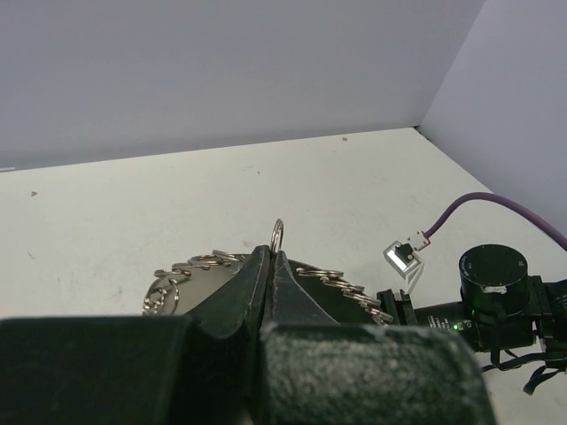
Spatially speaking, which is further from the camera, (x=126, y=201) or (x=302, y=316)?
(x=126, y=201)

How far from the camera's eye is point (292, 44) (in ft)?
2.116

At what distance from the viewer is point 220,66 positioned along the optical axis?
0.612 m

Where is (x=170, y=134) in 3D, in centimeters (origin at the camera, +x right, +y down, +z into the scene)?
(-21.1, -15.6, 66.0)

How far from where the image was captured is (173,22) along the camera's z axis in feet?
1.728

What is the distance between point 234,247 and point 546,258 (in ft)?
1.991

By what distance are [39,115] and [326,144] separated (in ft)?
1.814

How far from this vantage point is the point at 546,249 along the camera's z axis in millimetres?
694

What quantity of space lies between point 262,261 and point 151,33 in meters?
0.533

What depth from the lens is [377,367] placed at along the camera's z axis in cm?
3.1

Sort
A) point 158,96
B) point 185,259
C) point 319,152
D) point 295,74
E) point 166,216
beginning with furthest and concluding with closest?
point 319,152 → point 295,74 → point 158,96 → point 166,216 → point 185,259

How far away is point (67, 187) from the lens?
558 mm

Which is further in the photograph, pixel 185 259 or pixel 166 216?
pixel 166 216

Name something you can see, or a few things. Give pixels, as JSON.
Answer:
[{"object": "keyring", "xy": [347, 283]}]

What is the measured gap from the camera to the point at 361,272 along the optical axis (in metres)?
0.553

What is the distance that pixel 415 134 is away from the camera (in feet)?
3.115

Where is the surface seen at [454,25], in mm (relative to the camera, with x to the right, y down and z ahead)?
(399, -443, 797)

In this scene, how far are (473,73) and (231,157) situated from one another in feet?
2.095
